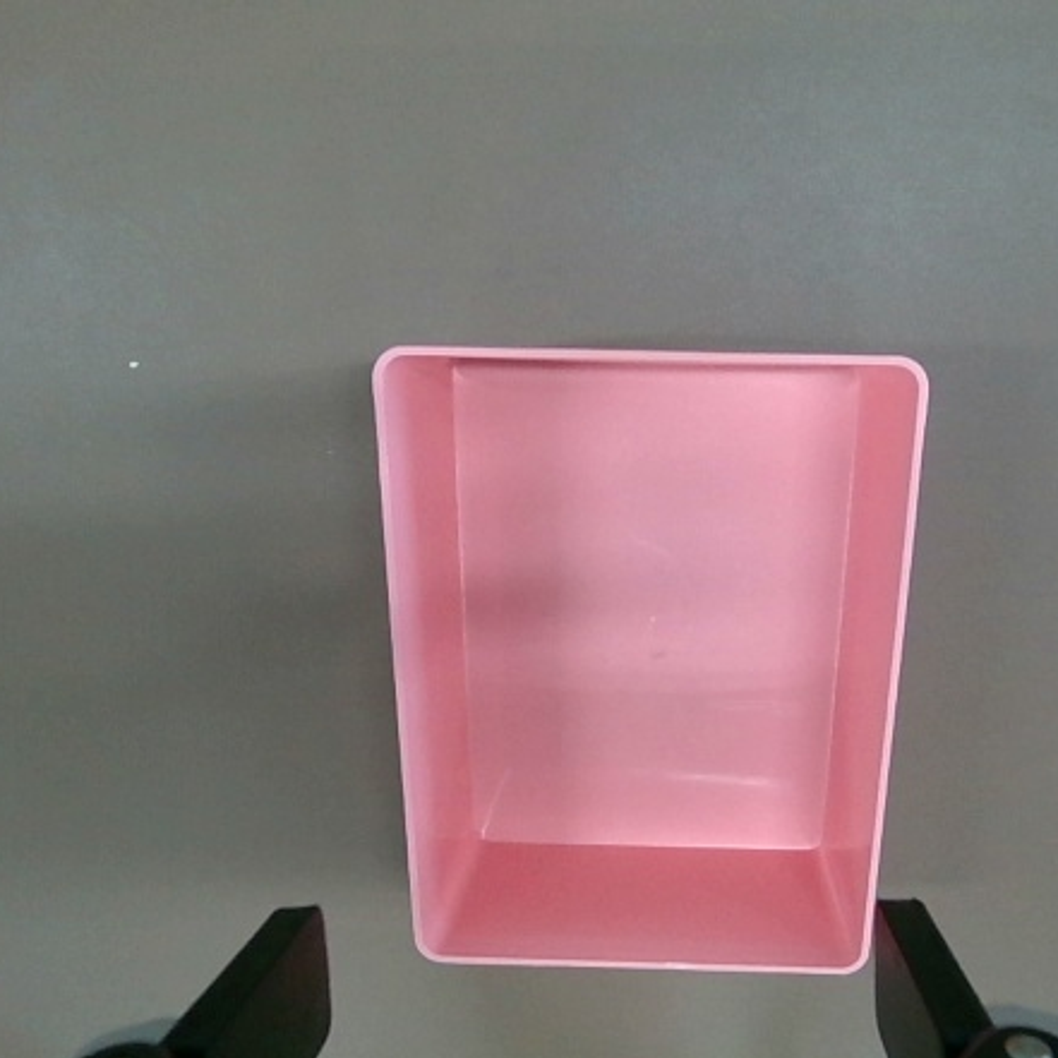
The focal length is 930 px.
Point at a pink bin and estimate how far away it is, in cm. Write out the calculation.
Pixel: (648, 550)
Opposite edges: (638, 965), (650, 353)
Size in pixels = √((650 - 638)² + (965 - 353)²) = 612 px
Real size ≈ 32.4 cm
Depth = focal length · real size / size in pixels = 930 · 32.4 / 612 = 49.2 cm
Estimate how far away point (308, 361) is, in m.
0.49
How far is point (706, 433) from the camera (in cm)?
50.0
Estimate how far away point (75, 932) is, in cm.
60.7
